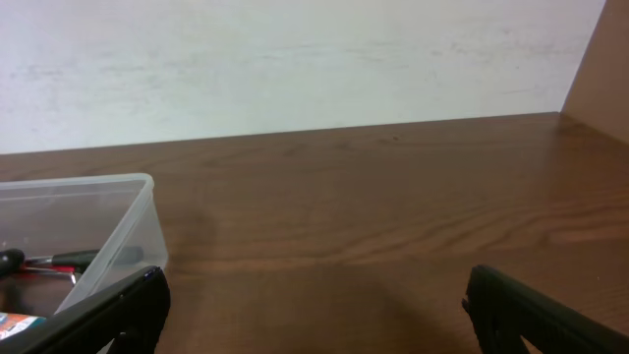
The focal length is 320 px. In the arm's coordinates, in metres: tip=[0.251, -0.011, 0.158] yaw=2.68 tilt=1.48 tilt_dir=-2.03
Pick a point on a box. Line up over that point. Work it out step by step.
Box: at (85, 212)
Where the gripper would land: below the image
Gap right in the image ≈ -0.238 m
Gap up in the image ≈ 0.192 m
Image right, in the arm's axes = (cos(yaw), sin(yaw)) = (cos(2.68), sin(2.68)) = (-0.895, 0.445)
Image up, in the arm's axes = (-sin(yaw), cos(yaw)) = (-0.445, -0.895)
Move = gap right · image right + gap up · image up = -0.238 · (-0.895, 0.445) + 0.192 · (-0.445, -0.895) = (0.128, -0.278) m
New position = tip + move = (0.251, -0.011) + (0.128, -0.278) = (0.379, -0.289) m
Distance to move = √(0.128² + (-0.278)²) = 0.306 m
Lined up already (within 0.02 m)? 0.306 ≥ 0.02, so no
